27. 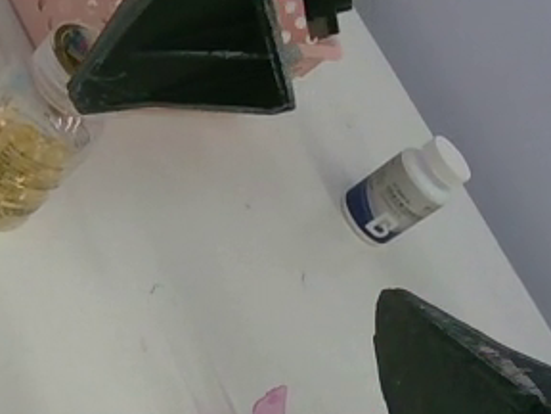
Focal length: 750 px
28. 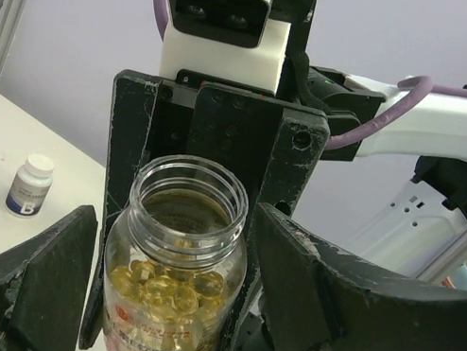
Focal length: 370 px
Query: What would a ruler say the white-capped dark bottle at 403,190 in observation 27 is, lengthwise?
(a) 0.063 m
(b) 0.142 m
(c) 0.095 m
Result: (c) 0.095 m
